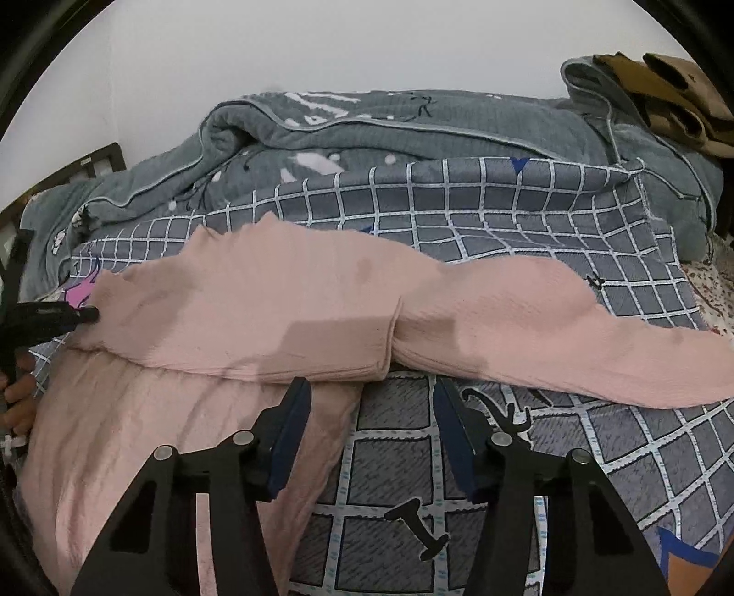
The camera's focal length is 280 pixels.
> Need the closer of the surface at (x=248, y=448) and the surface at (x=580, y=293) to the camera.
The surface at (x=248, y=448)
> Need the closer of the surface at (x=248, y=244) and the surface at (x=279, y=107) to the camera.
The surface at (x=248, y=244)
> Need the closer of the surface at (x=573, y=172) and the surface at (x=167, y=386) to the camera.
The surface at (x=167, y=386)
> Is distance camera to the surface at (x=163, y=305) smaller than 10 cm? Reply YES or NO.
NO
